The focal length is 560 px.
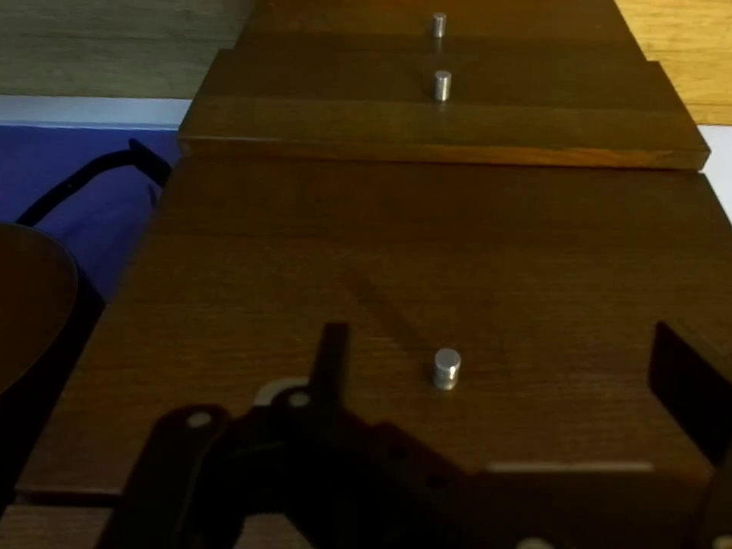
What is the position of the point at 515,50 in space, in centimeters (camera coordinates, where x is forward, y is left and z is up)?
(46.2, -12.5, 18.7)

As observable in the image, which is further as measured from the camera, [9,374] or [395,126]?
[9,374]

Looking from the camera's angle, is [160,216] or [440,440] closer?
[440,440]

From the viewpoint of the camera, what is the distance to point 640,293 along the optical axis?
292 mm

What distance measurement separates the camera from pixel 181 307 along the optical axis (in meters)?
0.29

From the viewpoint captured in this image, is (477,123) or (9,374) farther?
(9,374)

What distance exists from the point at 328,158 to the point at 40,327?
39.7 cm

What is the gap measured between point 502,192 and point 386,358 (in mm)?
147

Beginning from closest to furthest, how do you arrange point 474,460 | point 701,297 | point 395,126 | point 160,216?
point 474,460 → point 701,297 → point 160,216 → point 395,126

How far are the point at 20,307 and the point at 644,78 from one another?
63.5 centimetres

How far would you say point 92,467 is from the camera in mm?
234

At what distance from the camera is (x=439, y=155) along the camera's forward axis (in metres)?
0.37

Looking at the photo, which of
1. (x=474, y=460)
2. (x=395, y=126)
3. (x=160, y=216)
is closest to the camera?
(x=474, y=460)

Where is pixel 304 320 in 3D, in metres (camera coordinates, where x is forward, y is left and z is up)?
(0.284, 0.031, -0.023)

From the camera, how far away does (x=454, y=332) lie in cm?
27.7

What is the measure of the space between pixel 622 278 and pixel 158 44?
3.649 feet

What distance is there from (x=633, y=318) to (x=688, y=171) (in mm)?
144

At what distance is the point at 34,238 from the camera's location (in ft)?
2.22

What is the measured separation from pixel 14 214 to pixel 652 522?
114.2 centimetres

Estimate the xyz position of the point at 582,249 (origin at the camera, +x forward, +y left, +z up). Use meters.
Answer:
(0.315, -0.124, 0.014)

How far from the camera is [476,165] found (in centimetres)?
37.1

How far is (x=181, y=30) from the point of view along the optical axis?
1120 millimetres

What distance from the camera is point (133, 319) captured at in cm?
28.8
